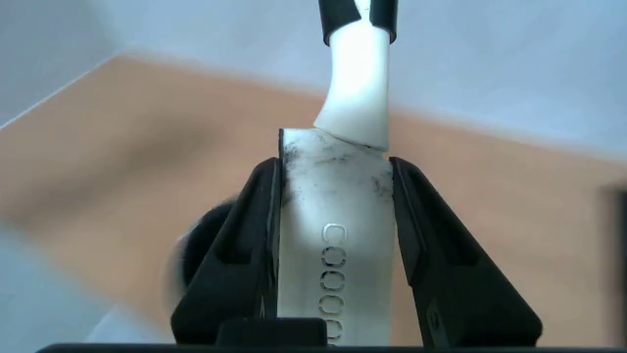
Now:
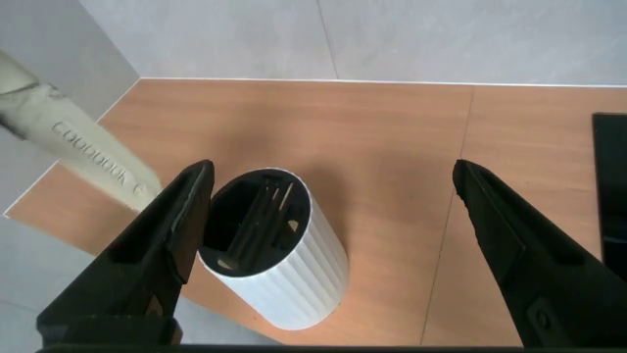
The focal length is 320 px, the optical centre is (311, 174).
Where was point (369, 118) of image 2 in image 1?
hidden
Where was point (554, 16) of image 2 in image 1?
[599, 70]
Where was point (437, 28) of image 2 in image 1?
[470, 59]
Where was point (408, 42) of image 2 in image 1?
[434, 67]
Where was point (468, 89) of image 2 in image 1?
[488, 128]
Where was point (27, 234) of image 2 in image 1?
out of view
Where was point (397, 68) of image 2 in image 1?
[416, 91]
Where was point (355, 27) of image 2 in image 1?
hidden
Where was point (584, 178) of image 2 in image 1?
[608, 249]
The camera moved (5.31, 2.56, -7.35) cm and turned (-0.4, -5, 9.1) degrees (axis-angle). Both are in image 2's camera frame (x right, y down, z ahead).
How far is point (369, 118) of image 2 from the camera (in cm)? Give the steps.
Same point in image 1: hidden, so can't triangulate
Depth ≈ 70.6 cm
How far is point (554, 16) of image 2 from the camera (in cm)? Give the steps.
Same point in image 1: (599, 70)
Lens distortion: small
Corrected for the turn = (599, 70) rotated by (0.4, 5, -9.1) degrees = (632, 8)
Disparity in x = 632 - 554 = 78 px
Pixels from centre = 632 - 311 = 321 px
Depth = (focal length × move right - pixels from centre × move ahead) / disparity = (320 × 5.31 - 321 × (-7.35)) / 78 = (1699.2 - (-2359.35)) / 78 = 4058.55 / 78 = 52.0 cm
